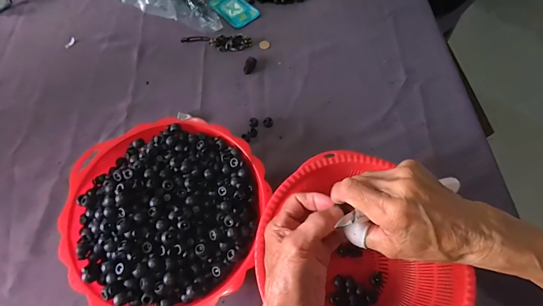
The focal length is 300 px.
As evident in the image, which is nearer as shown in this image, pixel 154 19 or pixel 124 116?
pixel 124 116

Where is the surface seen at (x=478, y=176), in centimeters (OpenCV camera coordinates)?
(31.6, 3.6, 45.8)

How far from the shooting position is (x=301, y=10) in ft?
2.027

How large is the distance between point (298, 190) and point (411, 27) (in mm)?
437

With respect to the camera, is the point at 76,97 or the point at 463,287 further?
the point at 76,97

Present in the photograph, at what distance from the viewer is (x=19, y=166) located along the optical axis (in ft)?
1.498

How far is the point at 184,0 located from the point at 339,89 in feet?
1.094

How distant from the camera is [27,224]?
1.391ft

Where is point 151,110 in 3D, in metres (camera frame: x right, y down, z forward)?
(-0.205, -0.073, 0.512)

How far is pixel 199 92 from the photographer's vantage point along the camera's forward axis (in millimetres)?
528

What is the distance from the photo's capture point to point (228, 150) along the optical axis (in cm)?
40.7

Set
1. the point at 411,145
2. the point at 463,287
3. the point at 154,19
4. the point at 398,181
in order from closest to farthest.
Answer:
1. the point at 398,181
2. the point at 463,287
3. the point at 411,145
4. the point at 154,19

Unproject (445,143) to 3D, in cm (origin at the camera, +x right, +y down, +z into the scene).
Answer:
(27.2, -1.4, 46.9)

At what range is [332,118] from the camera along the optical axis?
0.509m

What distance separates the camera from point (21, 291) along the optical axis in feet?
1.272

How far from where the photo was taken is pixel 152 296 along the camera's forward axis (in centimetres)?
32.8

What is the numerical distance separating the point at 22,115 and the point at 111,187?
0.274 metres

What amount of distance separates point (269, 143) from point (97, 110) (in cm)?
29.5

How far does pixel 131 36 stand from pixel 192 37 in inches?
4.60

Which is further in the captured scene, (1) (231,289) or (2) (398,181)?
(1) (231,289)

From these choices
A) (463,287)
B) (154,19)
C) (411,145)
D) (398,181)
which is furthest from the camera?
(154,19)

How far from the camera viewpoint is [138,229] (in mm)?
343

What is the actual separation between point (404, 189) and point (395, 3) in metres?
0.547
